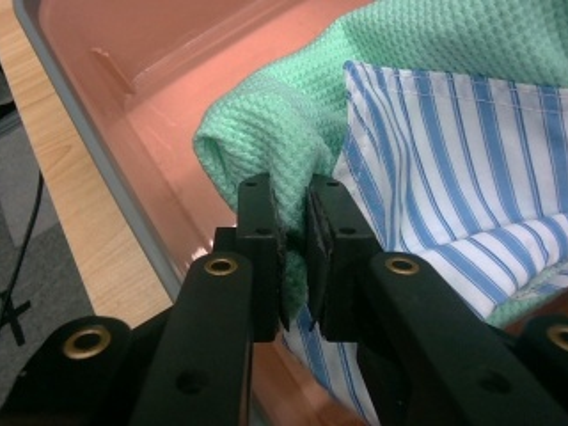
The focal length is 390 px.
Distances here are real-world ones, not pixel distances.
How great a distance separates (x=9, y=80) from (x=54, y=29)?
0.422 feet

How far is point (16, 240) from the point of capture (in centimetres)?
96.8

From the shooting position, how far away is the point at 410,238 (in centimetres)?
11.5

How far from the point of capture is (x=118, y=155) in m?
0.14

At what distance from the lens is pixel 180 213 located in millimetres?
205

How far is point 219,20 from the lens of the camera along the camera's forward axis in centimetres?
25.2

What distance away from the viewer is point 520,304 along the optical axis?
118mm

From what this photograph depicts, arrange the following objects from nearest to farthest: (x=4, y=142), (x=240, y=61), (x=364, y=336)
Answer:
(x=364, y=336)
(x=240, y=61)
(x=4, y=142)

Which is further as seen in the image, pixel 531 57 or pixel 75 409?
pixel 531 57

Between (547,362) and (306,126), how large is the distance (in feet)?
0.24

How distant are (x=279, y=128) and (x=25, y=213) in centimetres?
112.9

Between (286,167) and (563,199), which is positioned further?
(563,199)

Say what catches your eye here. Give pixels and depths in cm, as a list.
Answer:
- green cloth [276,114]: 10.3 cm

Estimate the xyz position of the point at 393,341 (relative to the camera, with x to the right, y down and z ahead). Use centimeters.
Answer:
(1.8, 2.1, 6.4)

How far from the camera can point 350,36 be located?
13.1 centimetres

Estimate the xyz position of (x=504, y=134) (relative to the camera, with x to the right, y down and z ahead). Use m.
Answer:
(0.075, -0.027, 0.134)

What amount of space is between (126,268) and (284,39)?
17.1cm

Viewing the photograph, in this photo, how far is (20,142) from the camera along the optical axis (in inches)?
42.23
